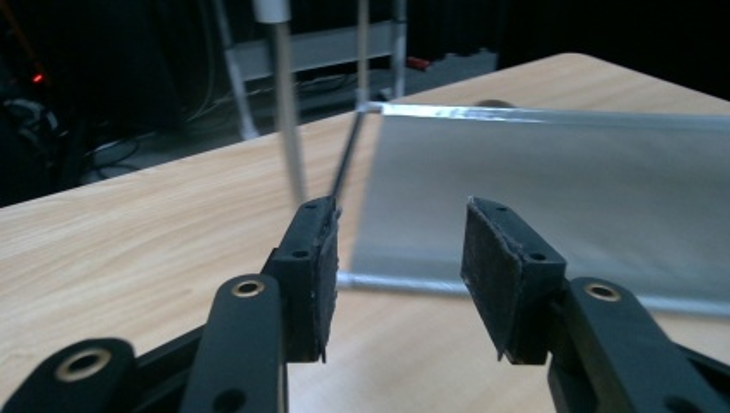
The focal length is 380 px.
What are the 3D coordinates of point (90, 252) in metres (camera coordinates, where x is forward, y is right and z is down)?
(0.286, -0.212, 0.034)

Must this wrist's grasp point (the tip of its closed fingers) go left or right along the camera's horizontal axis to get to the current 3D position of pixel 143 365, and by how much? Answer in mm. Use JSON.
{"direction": "left", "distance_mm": 45}

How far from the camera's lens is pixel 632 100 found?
0.47 meters

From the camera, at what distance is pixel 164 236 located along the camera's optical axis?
29.8 cm

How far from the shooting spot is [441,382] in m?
0.21

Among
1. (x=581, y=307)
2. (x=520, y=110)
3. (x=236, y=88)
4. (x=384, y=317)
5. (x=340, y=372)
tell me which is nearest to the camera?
(x=581, y=307)

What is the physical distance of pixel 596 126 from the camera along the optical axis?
417mm

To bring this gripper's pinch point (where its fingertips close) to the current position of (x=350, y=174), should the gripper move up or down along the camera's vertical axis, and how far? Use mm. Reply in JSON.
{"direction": "up", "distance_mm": 39}

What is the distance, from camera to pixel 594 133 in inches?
16.00

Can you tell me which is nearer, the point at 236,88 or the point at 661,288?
the point at 661,288

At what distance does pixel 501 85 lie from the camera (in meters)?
0.51

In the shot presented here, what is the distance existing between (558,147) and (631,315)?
370 millimetres

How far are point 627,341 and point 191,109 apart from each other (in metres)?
1.92

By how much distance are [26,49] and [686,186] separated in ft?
6.25

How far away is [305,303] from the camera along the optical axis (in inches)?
2.95

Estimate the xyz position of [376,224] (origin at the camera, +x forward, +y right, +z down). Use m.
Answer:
(0.304, 0.008, 0.014)

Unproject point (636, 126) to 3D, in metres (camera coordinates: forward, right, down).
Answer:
(0.415, 0.303, -0.091)

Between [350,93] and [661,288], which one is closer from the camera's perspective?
[661,288]

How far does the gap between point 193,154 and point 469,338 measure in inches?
63.27

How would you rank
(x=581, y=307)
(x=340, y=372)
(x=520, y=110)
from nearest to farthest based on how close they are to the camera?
(x=581, y=307), (x=340, y=372), (x=520, y=110)

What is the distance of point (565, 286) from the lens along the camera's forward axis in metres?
0.07

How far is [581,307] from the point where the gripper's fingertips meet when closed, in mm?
58

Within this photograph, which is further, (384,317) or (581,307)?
(384,317)

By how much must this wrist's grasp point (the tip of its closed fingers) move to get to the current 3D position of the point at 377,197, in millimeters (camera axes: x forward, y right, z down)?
(216, 1, -17)

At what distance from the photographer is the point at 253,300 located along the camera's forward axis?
6.5 centimetres

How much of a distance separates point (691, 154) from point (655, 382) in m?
0.44

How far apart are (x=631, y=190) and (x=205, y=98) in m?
1.74
